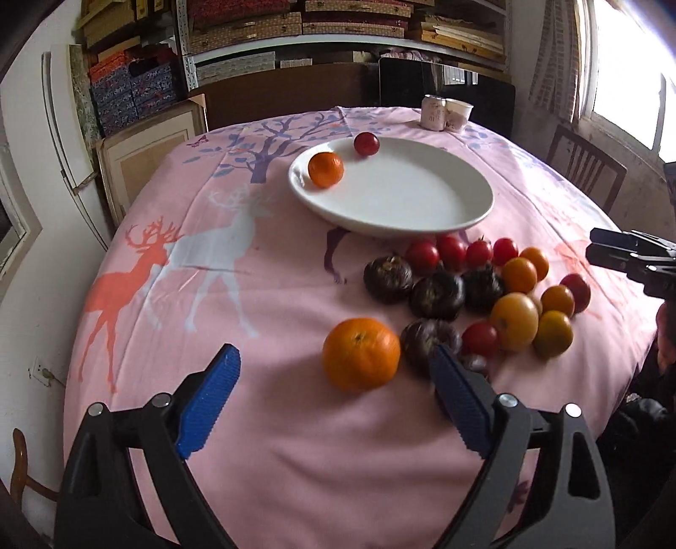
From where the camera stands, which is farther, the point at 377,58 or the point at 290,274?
the point at 377,58

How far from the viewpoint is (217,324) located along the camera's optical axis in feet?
0.620

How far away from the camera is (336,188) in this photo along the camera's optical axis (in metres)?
0.317

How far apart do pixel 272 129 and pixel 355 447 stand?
2.096 ft

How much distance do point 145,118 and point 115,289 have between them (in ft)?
4.114

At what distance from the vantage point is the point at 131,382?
14.1cm

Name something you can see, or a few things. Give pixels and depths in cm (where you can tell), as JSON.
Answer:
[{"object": "pink deer-print cloth", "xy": [211, 275], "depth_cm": 22.6}, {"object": "chair", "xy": [585, 169]}, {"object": "white plate", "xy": [444, 203], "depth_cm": 29.5}, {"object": "red plum", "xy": [366, 144], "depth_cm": 35.2}]

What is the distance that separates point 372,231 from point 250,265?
0.116 m

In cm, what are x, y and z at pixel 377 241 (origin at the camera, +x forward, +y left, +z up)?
(25.4, -4.2, 3.6)

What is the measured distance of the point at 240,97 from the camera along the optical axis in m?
0.968

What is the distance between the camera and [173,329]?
0.181 metres

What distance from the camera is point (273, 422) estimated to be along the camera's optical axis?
14.1 centimetres

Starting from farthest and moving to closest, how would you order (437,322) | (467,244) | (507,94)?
(507,94)
(467,244)
(437,322)

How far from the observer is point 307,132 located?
1.694 feet

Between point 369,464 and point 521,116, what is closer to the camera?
point 369,464

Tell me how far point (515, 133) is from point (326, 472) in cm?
195.7

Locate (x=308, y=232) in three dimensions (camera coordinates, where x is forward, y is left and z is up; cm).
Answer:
(26.8, 2.7, 4.8)

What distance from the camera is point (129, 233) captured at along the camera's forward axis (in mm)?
268
